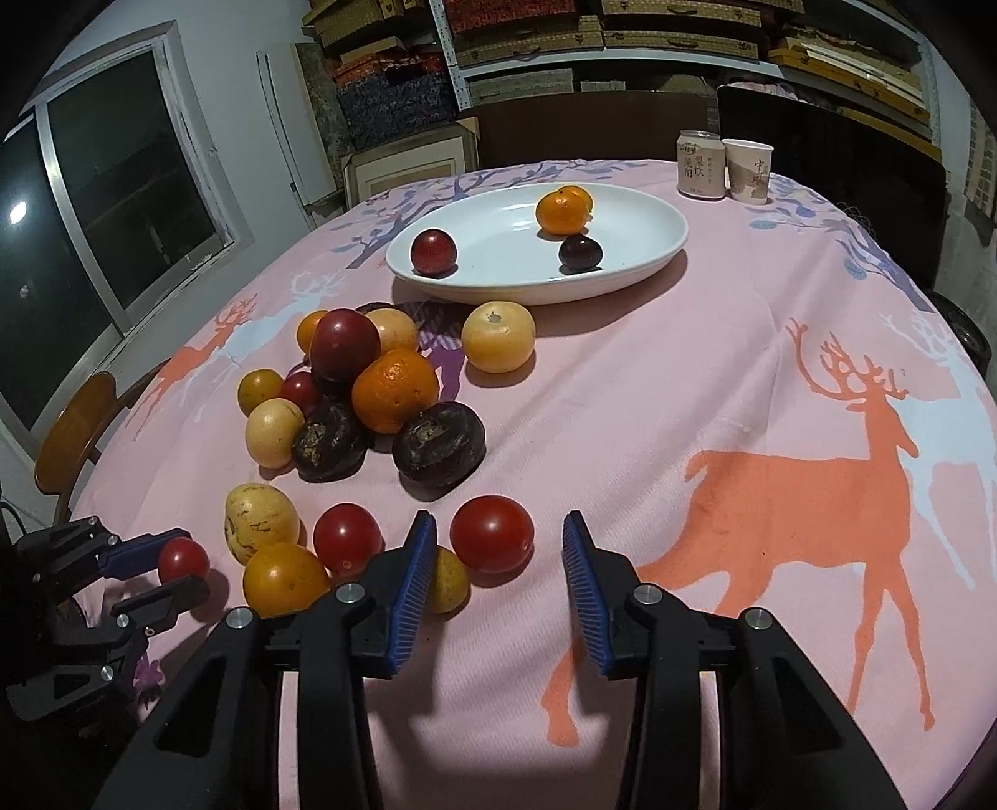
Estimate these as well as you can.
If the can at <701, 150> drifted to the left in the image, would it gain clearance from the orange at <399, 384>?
No
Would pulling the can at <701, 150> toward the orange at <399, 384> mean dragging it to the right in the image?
No
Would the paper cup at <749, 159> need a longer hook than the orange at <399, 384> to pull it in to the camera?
Yes
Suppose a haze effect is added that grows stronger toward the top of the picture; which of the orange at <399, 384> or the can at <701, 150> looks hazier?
The can
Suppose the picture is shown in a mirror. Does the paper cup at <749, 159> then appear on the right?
No
